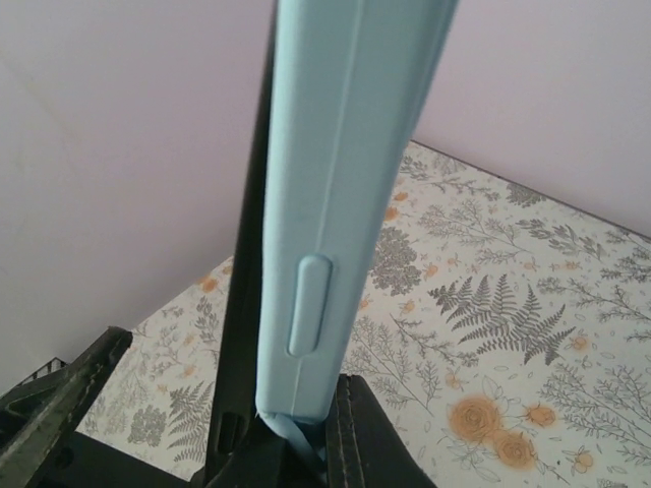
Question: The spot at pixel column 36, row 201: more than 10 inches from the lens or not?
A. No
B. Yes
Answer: B

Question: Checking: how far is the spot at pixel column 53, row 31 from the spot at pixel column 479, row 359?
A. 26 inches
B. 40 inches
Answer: A

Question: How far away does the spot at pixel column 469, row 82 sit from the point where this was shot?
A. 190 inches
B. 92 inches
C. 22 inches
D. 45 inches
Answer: C

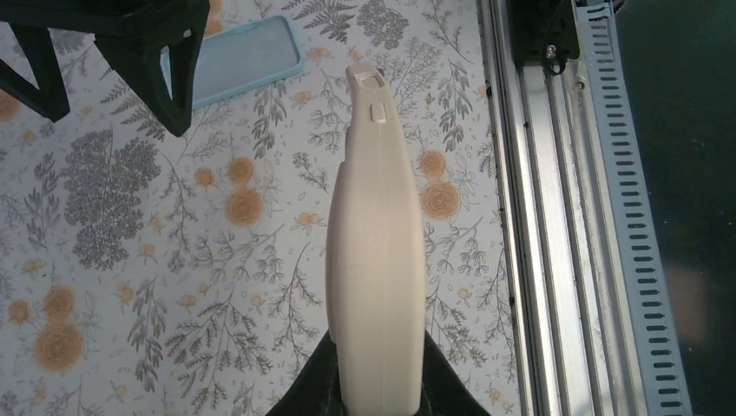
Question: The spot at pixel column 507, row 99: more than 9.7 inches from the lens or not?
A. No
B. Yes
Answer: B

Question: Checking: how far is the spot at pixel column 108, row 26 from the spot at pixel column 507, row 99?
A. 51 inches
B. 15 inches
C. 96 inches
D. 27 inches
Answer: B

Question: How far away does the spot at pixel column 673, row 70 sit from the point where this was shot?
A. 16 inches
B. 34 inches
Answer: A

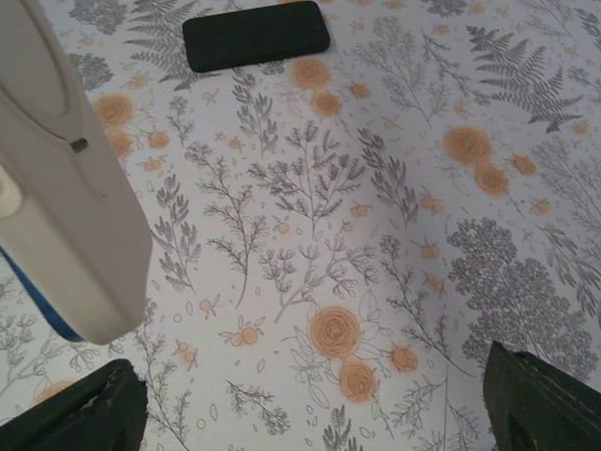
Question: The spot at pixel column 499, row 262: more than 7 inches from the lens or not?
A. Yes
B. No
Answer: A

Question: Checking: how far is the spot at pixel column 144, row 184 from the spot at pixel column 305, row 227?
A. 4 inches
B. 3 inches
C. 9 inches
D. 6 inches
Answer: D

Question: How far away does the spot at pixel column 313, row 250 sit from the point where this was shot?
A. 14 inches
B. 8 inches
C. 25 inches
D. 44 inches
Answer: A

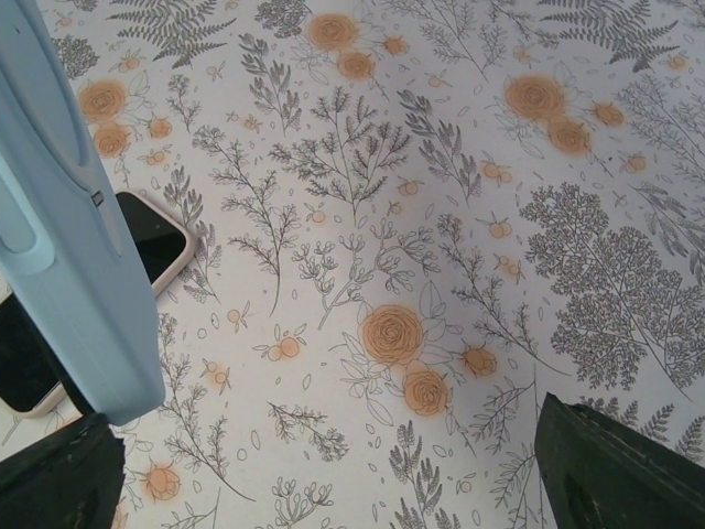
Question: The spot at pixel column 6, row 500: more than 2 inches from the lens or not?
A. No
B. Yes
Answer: B

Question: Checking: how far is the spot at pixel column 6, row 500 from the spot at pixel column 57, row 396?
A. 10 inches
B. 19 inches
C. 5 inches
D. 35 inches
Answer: A

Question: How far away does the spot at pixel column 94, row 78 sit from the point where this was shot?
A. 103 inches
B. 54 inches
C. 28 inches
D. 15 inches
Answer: D

